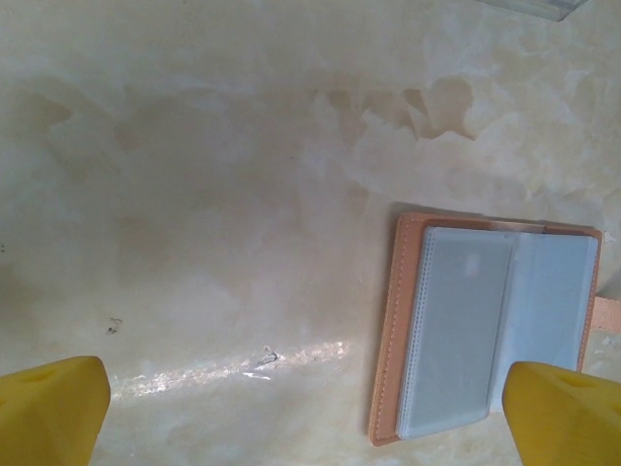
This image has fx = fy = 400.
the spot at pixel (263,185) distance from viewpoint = 14.2 cm
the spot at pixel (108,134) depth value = 11.7 cm
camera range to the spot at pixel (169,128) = 12.5 cm
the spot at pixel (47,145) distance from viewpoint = 11.0 cm
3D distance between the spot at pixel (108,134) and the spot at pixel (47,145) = 1.7 cm
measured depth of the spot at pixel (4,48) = 10.3 cm
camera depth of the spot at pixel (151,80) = 12.1 cm
